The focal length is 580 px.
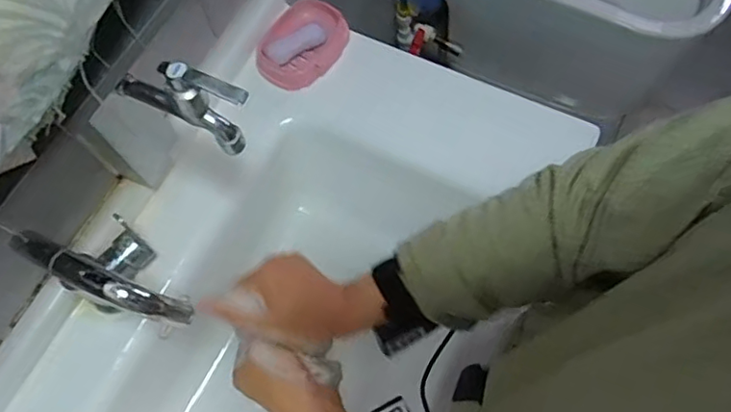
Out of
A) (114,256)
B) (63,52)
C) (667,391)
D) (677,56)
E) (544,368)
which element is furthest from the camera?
(677,56)

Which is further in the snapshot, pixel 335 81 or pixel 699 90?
pixel 699 90

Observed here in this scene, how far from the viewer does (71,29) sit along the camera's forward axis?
359 millimetres

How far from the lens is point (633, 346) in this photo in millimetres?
348

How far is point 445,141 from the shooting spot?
30.76 inches

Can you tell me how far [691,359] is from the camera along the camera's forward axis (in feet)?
0.972

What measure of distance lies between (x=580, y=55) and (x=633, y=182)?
1216 mm

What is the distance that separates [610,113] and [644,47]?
9.27 inches

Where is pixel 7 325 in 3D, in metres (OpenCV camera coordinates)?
(-0.392, 0.131, 0.653)

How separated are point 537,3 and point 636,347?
3.966ft

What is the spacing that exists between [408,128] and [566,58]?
0.913 metres

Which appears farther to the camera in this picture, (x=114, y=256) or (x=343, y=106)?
(x=343, y=106)

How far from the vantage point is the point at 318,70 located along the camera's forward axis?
2.563ft

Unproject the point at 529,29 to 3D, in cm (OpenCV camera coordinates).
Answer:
(42.0, -45.2, 147.0)

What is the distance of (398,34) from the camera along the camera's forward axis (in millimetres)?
1387

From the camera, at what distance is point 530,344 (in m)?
0.462

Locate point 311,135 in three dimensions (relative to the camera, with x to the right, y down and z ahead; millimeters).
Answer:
(-72, -95, 779)

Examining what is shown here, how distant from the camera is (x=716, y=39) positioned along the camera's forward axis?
143.4 centimetres

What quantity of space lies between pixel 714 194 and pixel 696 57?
4.466 feet

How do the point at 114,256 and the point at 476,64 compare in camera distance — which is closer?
the point at 114,256

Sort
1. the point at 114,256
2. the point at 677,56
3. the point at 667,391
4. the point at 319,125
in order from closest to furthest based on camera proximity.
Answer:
1. the point at 667,391
2. the point at 114,256
3. the point at 319,125
4. the point at 677,56

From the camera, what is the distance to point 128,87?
502mm

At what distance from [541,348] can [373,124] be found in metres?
0.426
